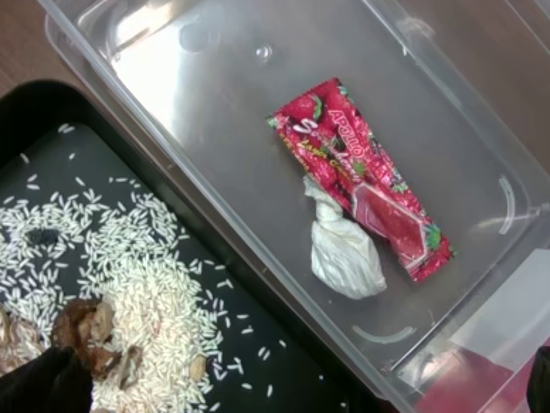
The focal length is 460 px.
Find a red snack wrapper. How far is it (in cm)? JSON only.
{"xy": [319, 124], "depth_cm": 28.0}
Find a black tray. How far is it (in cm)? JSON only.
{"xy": [319, 412], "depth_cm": 27.7}
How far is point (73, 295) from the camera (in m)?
0.259
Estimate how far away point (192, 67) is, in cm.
29.0
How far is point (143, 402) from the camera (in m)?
0.257
